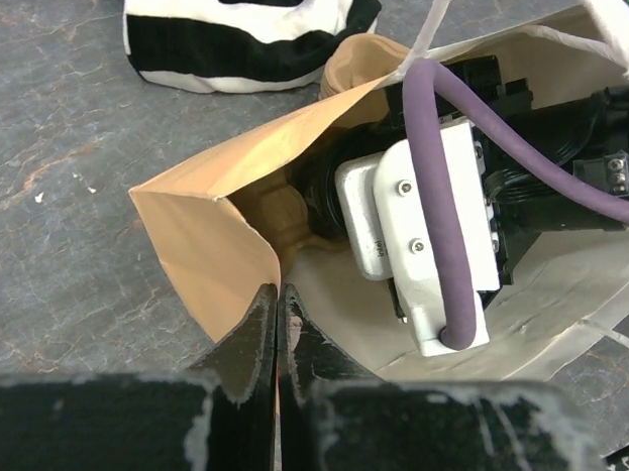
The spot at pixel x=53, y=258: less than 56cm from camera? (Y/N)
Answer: Y
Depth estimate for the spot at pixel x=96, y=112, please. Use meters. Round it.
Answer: 0.44
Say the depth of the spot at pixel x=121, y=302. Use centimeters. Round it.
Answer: 36
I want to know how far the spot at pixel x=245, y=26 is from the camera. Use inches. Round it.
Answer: 17
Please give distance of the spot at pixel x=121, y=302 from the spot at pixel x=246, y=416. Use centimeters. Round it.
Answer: 36
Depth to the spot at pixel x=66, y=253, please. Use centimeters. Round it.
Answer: 37
